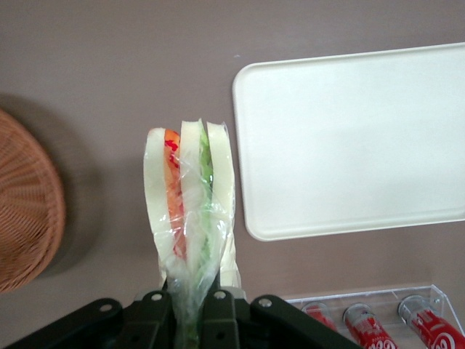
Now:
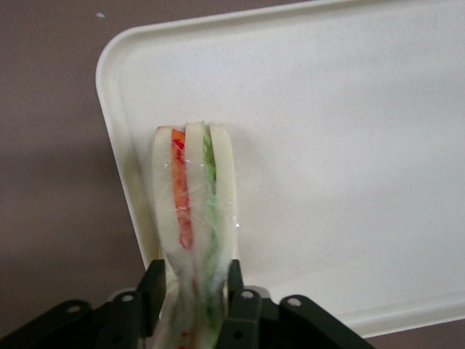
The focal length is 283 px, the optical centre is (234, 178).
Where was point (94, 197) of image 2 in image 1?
hidden
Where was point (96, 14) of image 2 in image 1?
[235, 56]
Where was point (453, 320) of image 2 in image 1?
[404, 230]
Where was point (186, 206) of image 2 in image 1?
moved
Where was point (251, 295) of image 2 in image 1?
on the gripper
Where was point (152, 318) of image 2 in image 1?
on the gripper
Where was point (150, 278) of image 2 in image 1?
on the gripper
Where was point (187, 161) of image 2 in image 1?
moved
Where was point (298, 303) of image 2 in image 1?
on the gripper
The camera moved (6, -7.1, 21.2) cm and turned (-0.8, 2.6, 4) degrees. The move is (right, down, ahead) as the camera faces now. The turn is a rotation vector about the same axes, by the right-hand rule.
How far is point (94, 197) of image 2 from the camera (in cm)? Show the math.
In image 1: hidden, so can't triangulate
Depth by eye ≈ 20.8 cm
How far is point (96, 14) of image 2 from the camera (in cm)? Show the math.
In image 1: (235, 56)
Lens distortion: small
With the camera's turn undone = (235, 56) rotated by (0.8, -2.6, -4) degrees = (213, 52)
Shift in x = 213 - 96 = 117 px
Pixels from centre = 213 - 234 = -21 px
Depth = (focal length * move right - pixels from centre * move ahead) / shift = (283 * 6 - (-21) * 21.2) / 117 = (1698 - (-445.2)) / 117 = 2143.2 / 117 = 18.3 cm
